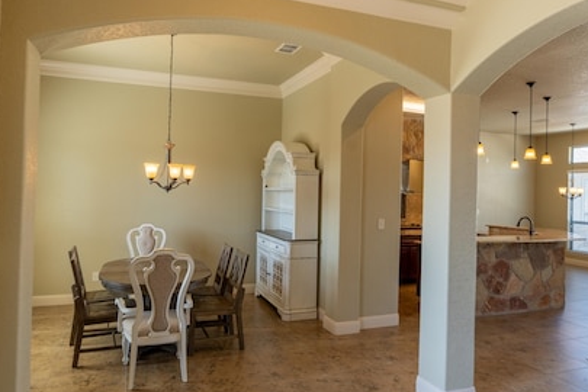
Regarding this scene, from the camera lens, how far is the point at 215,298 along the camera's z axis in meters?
4.23

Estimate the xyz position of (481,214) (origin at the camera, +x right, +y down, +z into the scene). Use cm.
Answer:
(452, 43, 1003)

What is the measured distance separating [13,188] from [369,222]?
12.0 feet

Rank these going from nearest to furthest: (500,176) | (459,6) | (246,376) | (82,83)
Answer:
1. (459,6)
2. (246,376)
3. (82,83)
4. (500,176)

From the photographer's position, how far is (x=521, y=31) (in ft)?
8.29

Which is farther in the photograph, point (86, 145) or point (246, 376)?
point (86, 145)

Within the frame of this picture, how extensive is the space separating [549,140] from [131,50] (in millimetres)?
10045

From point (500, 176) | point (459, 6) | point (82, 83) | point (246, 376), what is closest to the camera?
point (459, 6)

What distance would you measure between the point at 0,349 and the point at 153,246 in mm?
2548

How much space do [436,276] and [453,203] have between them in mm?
584

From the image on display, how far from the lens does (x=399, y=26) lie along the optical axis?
285 cm

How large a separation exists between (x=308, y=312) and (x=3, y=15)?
4234mm

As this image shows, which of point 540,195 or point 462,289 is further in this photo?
point 540,195

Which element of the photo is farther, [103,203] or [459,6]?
[103,203]

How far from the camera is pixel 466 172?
122 inches

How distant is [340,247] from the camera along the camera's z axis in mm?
4546

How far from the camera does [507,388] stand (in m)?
3.50

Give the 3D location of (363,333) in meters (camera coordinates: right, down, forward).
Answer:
(0.78, 1.56, 4.66)

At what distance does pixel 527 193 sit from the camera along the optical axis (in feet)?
34.8

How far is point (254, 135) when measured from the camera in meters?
6.13

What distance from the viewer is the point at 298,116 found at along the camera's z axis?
5.74 metres

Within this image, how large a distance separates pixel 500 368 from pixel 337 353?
4.90ft

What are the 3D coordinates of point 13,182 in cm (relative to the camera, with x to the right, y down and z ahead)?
(-145, -7, 197)
